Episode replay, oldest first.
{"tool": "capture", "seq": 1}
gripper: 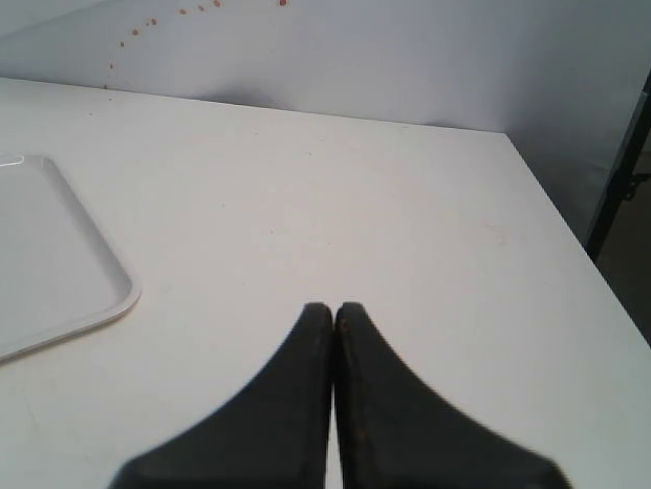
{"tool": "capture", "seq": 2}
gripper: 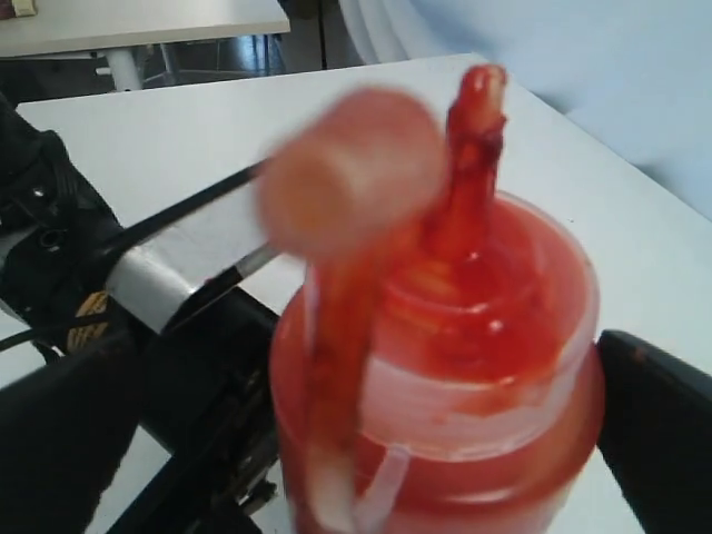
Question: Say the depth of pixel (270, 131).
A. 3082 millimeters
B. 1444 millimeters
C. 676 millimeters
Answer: C. 676 millimeters

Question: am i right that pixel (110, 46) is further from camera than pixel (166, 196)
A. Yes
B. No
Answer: A. Yes

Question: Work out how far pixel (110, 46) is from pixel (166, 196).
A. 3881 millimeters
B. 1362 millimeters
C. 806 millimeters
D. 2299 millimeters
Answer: C. 806 millimeters

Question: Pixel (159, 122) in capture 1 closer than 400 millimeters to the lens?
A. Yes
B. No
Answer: B. No

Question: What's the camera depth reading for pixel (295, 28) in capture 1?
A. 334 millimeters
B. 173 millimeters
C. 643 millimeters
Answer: C. 643 millimeters

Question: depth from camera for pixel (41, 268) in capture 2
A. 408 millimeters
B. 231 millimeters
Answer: B. 231 millimeters

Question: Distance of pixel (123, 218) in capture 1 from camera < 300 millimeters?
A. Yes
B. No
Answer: B. No

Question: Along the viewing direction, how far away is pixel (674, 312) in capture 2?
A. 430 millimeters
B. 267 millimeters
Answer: A. 430 millimeters

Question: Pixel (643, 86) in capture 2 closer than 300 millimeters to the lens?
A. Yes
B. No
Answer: B. No

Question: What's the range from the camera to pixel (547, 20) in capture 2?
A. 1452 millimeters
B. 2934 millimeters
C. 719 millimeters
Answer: C. 719 millimeters

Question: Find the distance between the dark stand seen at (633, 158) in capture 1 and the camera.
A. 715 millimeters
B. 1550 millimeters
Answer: A. 715 millimeters

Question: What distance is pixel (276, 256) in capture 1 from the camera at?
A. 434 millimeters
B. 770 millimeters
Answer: A. 434 millimeters

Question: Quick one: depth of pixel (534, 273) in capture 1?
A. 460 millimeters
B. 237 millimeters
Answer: A. 460 millimeters

